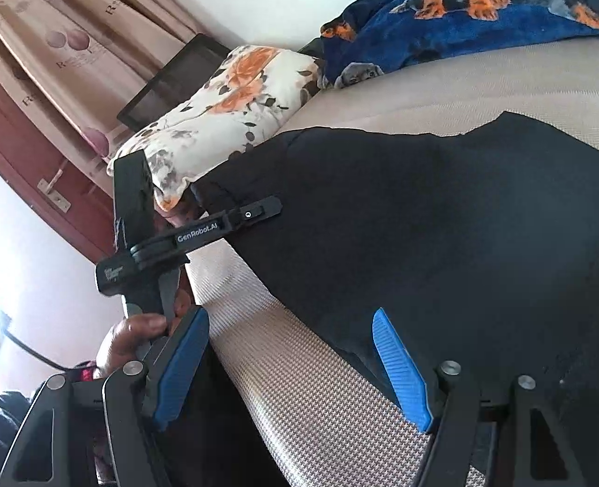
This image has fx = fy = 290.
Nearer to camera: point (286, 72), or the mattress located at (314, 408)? the mattress located at (314, 408)
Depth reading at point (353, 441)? around 13.3 cm
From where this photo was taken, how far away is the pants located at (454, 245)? around 16.2 cm
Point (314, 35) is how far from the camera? around 69.0 cm
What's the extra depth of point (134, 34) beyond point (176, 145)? around 22.2 cm
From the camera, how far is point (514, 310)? around 11.1 cm
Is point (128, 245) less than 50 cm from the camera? yep
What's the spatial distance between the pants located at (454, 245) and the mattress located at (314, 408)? around 13.7 cm
